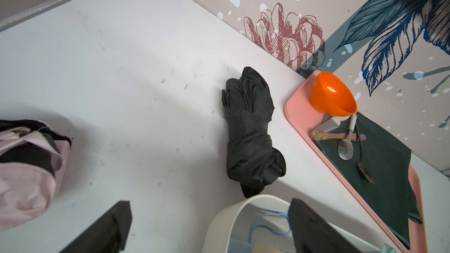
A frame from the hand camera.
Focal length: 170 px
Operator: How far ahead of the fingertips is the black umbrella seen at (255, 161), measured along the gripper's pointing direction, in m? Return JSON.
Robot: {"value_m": 0.101}
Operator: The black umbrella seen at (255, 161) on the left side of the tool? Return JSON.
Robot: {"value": false}
